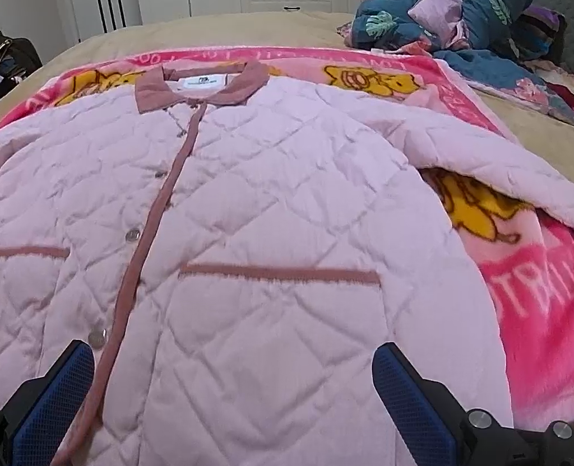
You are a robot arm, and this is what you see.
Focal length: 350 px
In this picture, how far from the camera is the point at [425, 342]? Tell me briefly.

Roughly 7.8 in.

depth from camera for the point at [431, 238]
Tell me briefly.

It's roughly 10.5 in from the lens.

what is the distance from camera to the point at [328, 7] minus the distance to the point at [415, 133]
Tell me briefly.

Close to 77.5 in.

